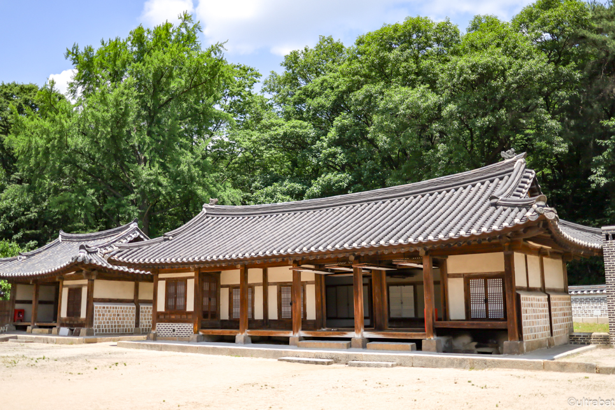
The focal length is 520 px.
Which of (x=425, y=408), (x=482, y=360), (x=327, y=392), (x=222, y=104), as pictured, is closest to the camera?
(x=425, y=408)

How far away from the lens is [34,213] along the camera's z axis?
39406mm

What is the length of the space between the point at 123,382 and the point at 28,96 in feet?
132

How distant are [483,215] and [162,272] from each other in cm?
1217

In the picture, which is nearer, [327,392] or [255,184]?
[327,392]

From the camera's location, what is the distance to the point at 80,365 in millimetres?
13734

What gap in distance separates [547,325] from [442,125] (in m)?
16.6

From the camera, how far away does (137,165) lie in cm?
3203

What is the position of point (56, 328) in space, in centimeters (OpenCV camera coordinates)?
(-1140, 561, 2359)

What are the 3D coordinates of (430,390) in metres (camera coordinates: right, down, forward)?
(2.16, 3.27, 9.12)

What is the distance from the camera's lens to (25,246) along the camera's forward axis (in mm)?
38750

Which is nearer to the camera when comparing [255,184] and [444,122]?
[444,122]

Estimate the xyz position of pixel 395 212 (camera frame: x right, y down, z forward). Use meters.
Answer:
(2.84, 0.24, 16.83)

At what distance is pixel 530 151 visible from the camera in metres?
31.6

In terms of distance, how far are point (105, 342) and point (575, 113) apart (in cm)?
2765

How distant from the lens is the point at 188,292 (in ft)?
62.8

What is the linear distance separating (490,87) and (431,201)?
1417cm

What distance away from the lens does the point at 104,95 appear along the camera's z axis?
104 ft

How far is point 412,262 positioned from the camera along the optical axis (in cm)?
1486

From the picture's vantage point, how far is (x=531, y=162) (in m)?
31.8

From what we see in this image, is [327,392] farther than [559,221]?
No

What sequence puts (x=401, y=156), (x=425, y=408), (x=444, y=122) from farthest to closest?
(x=401, y=156), (x=444, y=122), (x=425, y=408)

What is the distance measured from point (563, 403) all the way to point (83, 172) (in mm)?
32553
